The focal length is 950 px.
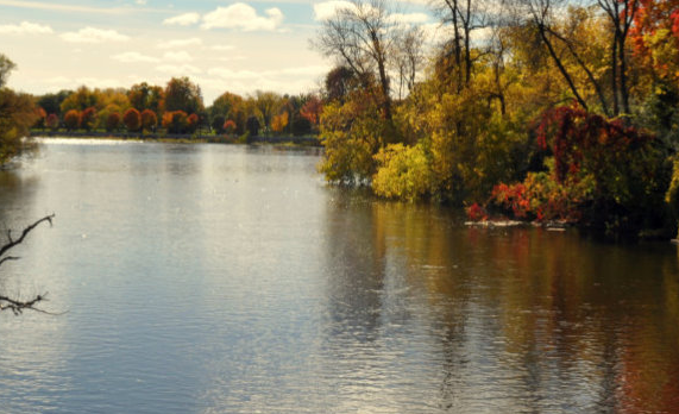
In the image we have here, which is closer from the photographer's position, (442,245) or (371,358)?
(371,358)

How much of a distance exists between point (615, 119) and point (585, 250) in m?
8.55

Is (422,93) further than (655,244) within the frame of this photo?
Yes

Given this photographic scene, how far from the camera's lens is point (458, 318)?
25238 millimetres

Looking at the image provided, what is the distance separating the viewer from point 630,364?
20.6 m

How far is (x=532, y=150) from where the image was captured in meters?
52.2

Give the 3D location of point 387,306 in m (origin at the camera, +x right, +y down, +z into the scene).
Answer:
(1.36, 2.82, 26.97)

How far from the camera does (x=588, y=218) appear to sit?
152 feet

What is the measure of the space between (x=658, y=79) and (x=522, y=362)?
98.1ft

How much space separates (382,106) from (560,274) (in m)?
42.7

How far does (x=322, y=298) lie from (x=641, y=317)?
9.02 m

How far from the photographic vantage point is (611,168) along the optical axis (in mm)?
43708

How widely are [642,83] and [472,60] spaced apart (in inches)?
568

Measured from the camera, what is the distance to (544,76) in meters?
58.1

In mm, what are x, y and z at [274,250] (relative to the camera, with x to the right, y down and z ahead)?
(-2628, 1742, 38180)

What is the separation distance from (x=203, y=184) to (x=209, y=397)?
59621mm

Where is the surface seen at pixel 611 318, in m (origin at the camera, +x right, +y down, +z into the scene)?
(7.28, 2.97, 25.33)

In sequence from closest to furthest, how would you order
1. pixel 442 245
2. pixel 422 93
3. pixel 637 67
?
1. pixel 442 245
2. pixel 637 67
3. pixel 422 93

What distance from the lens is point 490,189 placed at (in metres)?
55.4

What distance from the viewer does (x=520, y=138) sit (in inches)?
2158

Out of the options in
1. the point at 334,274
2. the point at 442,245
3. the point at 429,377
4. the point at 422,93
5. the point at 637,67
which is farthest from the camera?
the point at 422,93

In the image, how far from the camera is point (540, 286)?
29998 millimetres

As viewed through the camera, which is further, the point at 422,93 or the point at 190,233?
the point at 422,93
